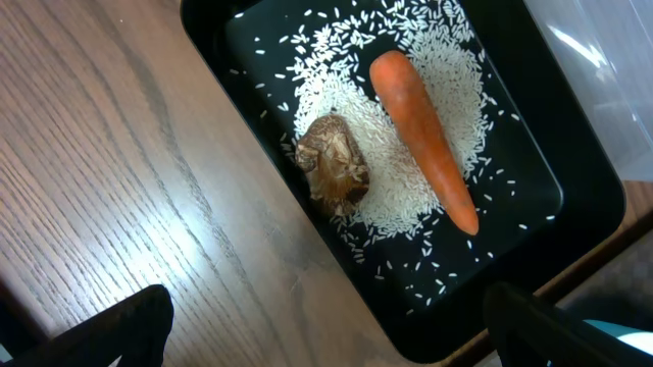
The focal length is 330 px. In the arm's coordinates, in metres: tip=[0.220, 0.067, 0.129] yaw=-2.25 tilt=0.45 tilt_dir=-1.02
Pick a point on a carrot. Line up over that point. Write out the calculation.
Carrot: at (398, 83)
Where the gripper would land: (296, 224)
Error right in the image ≈ 0.061 m
Error up in the image ≈ 0.093 m
Image right, in the arm's axes = (cos(yaw), sin(yaw)) = (cos(-2.25), sin(-2.25)) = (-0.628, -0.778)
Image up, in the arm's axes = (-sin(yaw), cos(yaw)) = (0.778, -0.628)
Move = error right * image right + error up * image up = 0.061 * (-0.628, -0.778) + 0.093 * (0.778, -0.628) = (0.034, -0.106) m
Goal = tip + move = (0.220, 0.067) + (0.034, -0.106) = (0.254, -0.039) m
Distance to move = sqrt(0.034^2 + (-0.106)^2) = 0.111 m
Lined up before the move (within 0.02 m)? 0.111 >= 0.02, so no
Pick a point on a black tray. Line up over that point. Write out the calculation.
Black tray: at (547, 152)
Where the gripper would land: (296, 224)
Error right in the image ≈ 0.189 m
Error up in the image ≈ 0.054 m
Image right, in the arm's axes = (cos(yaw), sin(yaw)) = (cos(-2.25), sin(-2.25)) = (-0.628, -0.778)
Image up, in the arm's axes = (-sin(yaw), cos(yaw)) = (0.778, -0.628)
Move = error right * image right + error up * image up = 0.189 * (-0.628, -0.778) + 0.054 * (0.778, -0.628) = (-0.077, -0.181) m
Goal = tip + move = (0.220, 0.067) + (-0.077, -0.181) = (0.143, -0.114) m
Distance to move = sqrt((-0.077)^2 + (-0.181)^2) = 0.197 m
Lined up before the move (within 0.02 m)? 0.197 >= 0.02, so no
